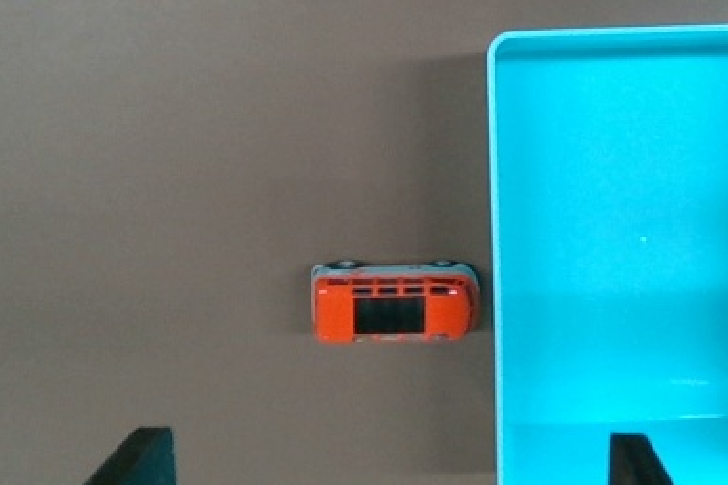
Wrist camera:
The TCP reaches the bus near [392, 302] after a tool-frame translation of 2.3 cm left, 6.9 cm down and 35.3 cm forward.
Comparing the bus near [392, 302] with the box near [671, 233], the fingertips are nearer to the bus.
